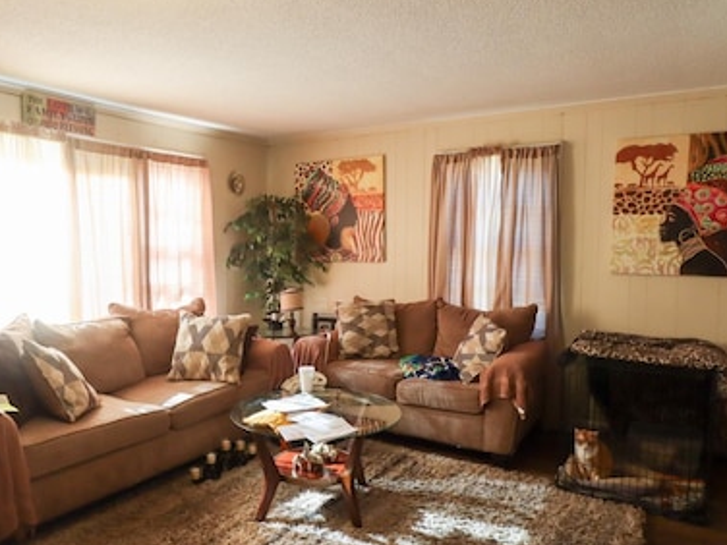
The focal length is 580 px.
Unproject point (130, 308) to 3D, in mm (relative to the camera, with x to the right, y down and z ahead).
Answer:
(-1634, 250, 3885)

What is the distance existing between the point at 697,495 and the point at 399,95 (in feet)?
9.29

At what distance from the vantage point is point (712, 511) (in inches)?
121

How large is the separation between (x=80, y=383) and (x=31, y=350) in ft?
0.97

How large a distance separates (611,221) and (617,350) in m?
0.97

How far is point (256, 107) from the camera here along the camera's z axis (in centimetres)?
411

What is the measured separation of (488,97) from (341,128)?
146 cm

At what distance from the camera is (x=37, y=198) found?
3.52 metres

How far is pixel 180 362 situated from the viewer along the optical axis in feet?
12.1

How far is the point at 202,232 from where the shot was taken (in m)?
4.81

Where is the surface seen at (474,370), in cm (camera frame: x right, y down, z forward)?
(69, 62, 377)

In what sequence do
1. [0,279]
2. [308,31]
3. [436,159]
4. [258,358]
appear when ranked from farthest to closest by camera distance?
1. [436,159]
2. [258,358]
3. [0,279]
4. [308,31]

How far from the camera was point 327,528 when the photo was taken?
8.85 feet

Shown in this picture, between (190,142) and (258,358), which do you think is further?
(190,142)

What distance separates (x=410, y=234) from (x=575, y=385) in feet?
5.77

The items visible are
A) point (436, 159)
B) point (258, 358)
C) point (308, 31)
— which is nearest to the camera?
point (308, 31)

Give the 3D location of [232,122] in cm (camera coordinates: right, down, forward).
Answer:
(-109, -123, 467)

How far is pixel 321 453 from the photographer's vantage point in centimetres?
281

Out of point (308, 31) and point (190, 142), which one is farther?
point (190, 142)

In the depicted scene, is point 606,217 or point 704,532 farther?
point 606,217

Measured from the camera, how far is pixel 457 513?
2.91 m

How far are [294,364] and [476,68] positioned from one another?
2329 millimetres

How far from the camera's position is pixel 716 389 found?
3.43m
